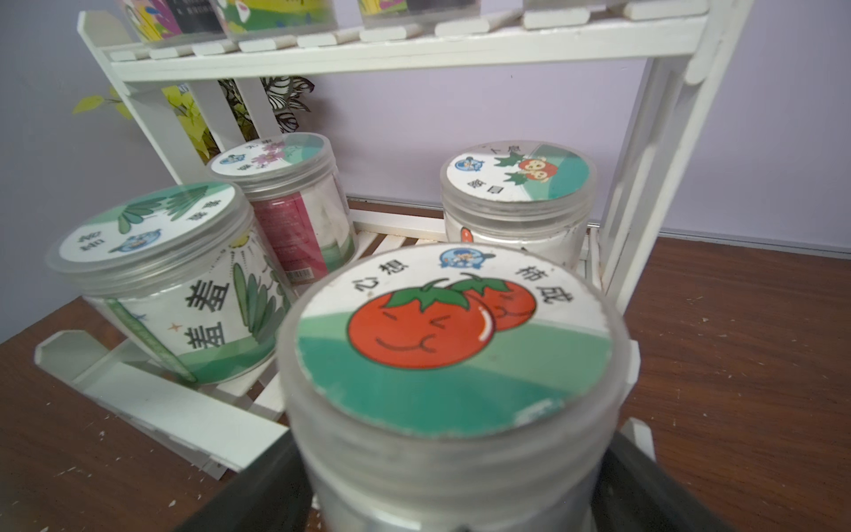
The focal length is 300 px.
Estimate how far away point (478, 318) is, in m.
0.070
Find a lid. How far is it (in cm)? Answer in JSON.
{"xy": [273, 165], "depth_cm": 20.6}
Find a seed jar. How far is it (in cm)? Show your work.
Pixel: (515, 187)
Edges: (441, 179), (589, 212)
Span in the image = √((589 − 441)² + (212 − 179)²) = 152 px
Physical span ≈ 8.7 cm
Depth = focal length × physical span / span in the image = 300 × 8.7 / 152 = 17.2 cm
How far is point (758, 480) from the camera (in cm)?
23.1
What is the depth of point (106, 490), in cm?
27.9
